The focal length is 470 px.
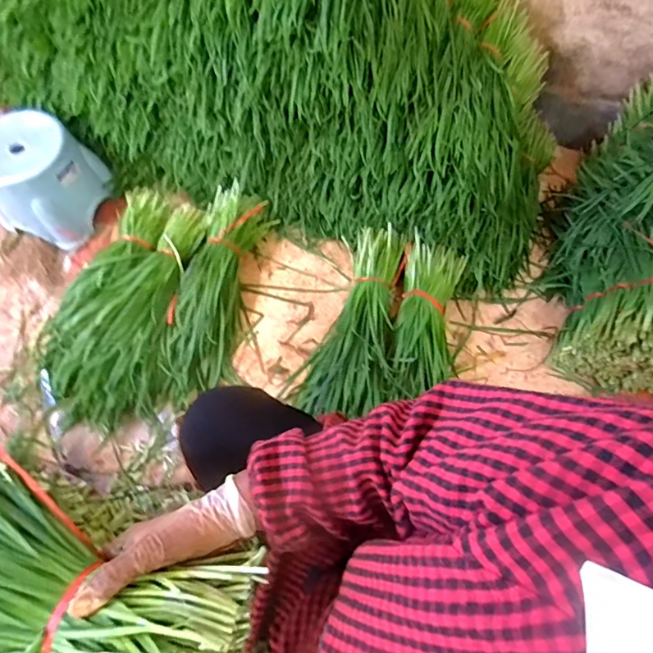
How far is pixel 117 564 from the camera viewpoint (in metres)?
0.361

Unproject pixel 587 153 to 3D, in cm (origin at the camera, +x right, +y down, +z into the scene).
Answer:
(65.0, -42.8, 112.4)

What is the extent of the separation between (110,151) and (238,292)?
0.433 metres

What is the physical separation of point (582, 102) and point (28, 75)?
1.204 m

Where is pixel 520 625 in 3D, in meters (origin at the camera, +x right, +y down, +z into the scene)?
(0.085, 0.131, 0.194)

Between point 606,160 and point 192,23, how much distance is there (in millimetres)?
828

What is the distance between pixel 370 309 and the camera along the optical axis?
927mm

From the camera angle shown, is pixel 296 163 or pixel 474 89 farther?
pixel 296 163

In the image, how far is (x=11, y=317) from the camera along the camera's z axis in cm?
105.4

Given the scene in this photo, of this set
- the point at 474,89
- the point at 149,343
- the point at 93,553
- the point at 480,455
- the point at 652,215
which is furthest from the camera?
the point at 149,343

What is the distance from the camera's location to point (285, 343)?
0.999 m

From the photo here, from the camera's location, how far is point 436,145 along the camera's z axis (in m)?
0.864

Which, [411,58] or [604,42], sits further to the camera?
[604,42]

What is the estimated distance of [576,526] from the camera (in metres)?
0.186

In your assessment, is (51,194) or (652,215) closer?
(652,215)

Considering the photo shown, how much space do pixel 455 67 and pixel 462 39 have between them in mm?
62

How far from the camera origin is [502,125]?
2.929 ft

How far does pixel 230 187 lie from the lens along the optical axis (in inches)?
41.53

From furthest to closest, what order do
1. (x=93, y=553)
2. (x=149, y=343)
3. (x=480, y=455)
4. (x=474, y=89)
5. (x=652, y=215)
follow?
(x=149, y=343)
(x=474, y=89)
(x=652, y=215)
(x=93, y=553)
(x=480, y=455)

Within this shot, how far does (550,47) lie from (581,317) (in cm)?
61.1

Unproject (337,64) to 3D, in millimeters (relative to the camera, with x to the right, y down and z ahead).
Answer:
(21, -432, 785)

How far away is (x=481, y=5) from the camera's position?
35.29 inches

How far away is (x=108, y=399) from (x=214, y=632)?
66.0cm
